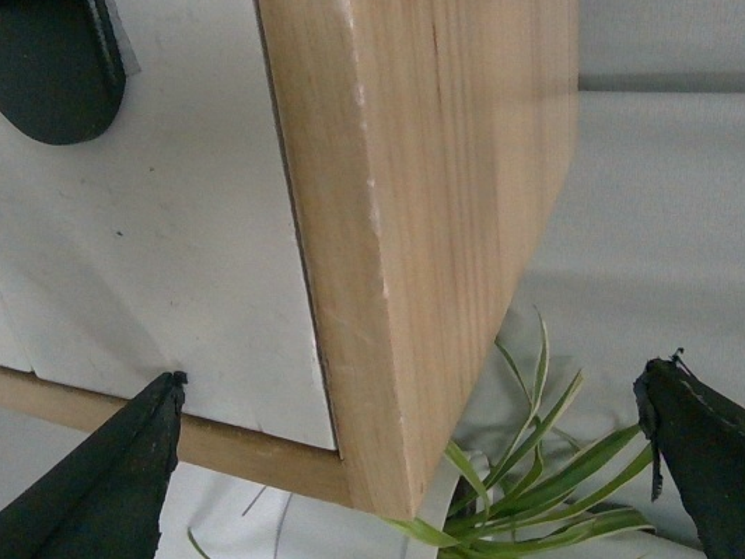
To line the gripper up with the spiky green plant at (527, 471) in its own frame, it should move 14.0 centimeters right and 31.1 centimeters down.
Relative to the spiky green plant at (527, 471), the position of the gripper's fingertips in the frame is higher.
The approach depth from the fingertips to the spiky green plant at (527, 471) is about 22.7 centimeters.
